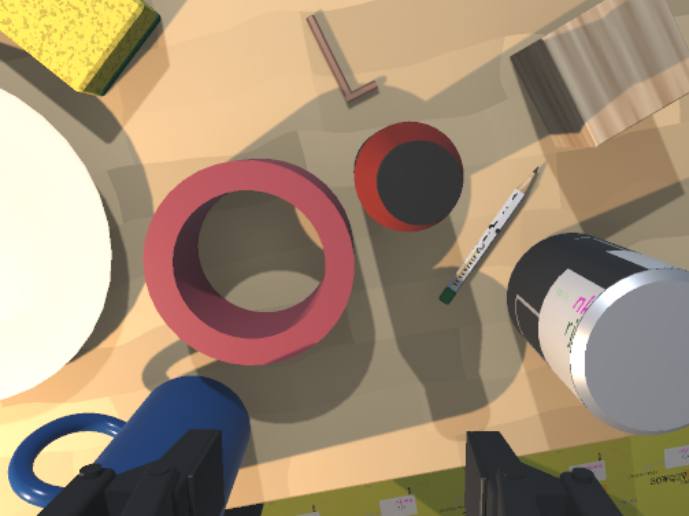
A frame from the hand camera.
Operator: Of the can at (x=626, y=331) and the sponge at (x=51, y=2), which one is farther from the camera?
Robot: The sponge.
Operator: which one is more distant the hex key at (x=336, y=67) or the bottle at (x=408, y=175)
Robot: The hex key is the more distant one.
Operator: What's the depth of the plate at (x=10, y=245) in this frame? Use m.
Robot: 0.334 metres or so.
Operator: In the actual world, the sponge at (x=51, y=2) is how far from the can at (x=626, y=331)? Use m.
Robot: Around 0.306 metres.
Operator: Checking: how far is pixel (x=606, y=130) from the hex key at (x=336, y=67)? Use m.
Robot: Roughly 0.144 metres in a straight line.
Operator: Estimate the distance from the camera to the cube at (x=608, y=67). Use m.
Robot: That's 0.260 metres.
